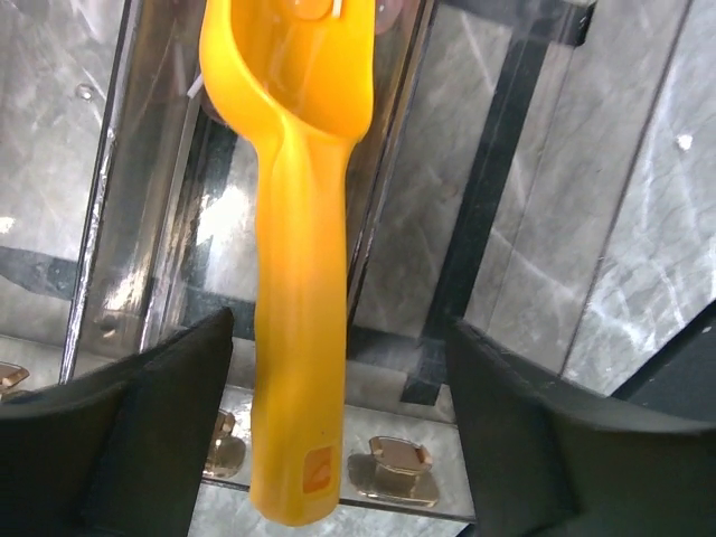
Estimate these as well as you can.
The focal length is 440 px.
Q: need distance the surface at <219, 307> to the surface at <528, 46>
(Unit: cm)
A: about 17.7 centimeters
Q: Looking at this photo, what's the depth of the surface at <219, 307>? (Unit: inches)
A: about 7.7 inches
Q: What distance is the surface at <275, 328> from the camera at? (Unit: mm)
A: about 117 millimeters
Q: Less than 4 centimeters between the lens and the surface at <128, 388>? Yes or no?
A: no
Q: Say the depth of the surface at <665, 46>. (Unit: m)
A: about 0.194 meters
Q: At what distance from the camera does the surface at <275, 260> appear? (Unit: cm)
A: about 12.1 centimeters
